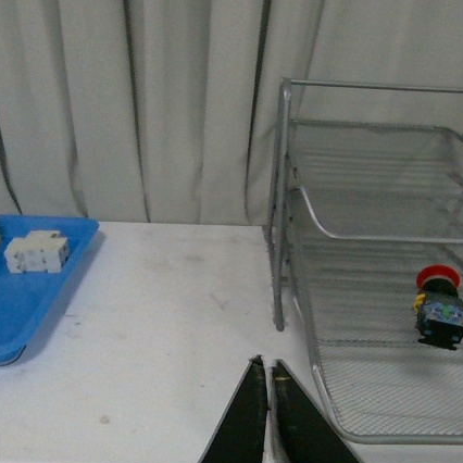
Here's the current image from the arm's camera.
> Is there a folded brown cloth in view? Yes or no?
No
> How far into the scene is the table at x=167, y=360, counting from the camera? Roughly is fine. Use a full sentence.
In camera coordinates, the table at x=167, y=360 has a depth of 47 cm.
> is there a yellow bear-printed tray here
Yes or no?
No
> Compared to 5 cm, is the white block wider? Yes or no?
Yes
